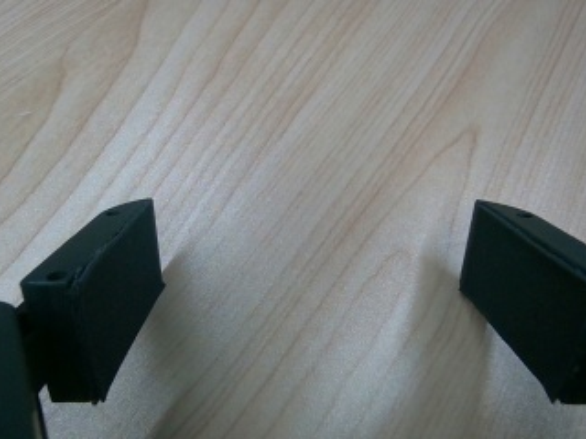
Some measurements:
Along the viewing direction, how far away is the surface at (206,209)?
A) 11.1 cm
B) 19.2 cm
A) 11.1 cm
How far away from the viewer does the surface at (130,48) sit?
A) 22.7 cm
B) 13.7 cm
B) 13.7 cm
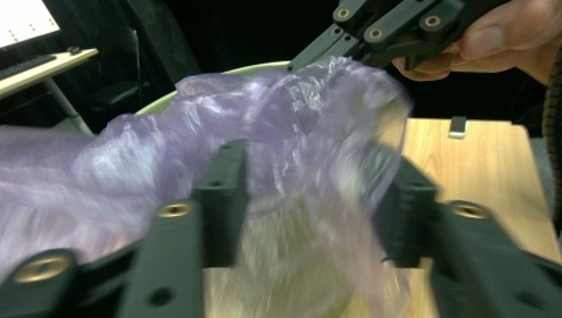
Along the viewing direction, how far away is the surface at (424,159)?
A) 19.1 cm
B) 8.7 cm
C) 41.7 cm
C) 41.7 cm
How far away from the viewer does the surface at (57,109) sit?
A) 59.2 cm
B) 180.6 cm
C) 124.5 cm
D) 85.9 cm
B) 180.6 cm
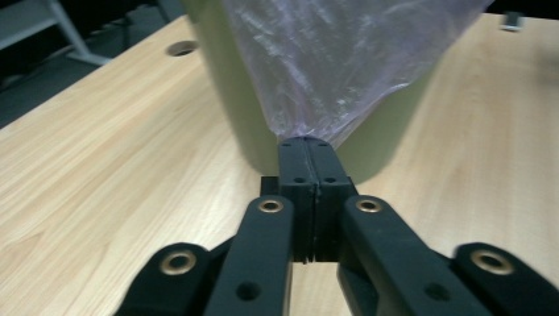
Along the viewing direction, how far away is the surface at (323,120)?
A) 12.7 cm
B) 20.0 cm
A) 12.7 cm
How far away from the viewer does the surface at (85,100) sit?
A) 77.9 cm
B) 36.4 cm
B) 36.4 cm
